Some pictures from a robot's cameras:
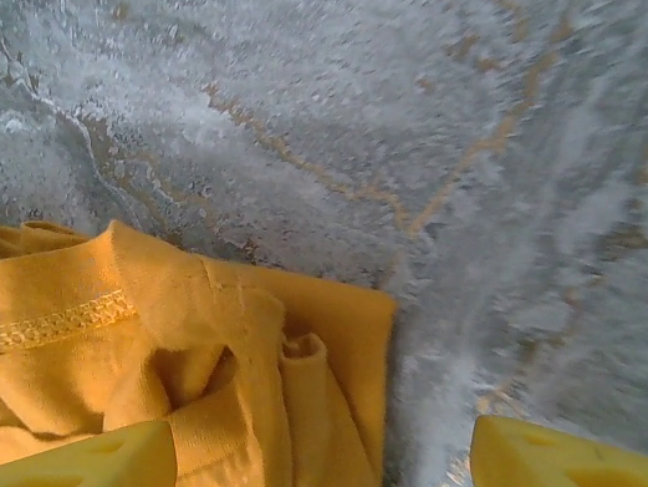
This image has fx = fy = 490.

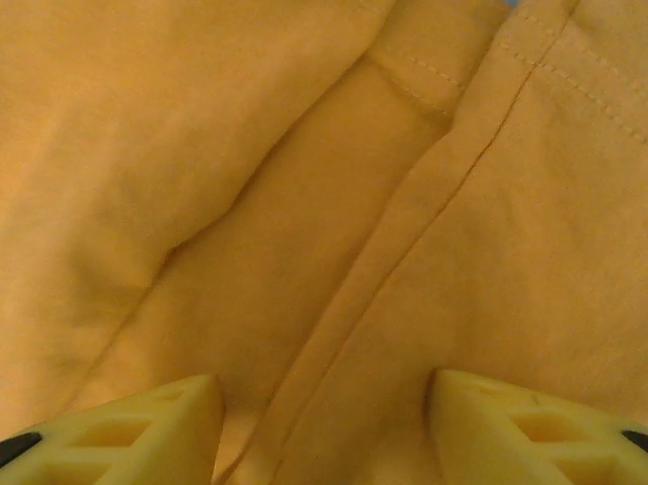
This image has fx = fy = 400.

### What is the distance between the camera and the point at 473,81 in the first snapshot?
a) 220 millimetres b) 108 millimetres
b

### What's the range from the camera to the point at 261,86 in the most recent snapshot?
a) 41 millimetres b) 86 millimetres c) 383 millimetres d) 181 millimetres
b

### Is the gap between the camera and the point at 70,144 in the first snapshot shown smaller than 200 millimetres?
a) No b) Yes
b

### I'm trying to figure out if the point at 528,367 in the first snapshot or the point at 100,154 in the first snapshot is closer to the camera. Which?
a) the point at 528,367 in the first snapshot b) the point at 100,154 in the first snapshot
a

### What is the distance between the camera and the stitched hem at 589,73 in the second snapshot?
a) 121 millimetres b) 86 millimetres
b

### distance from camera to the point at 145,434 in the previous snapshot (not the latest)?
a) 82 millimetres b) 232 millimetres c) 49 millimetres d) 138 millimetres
a

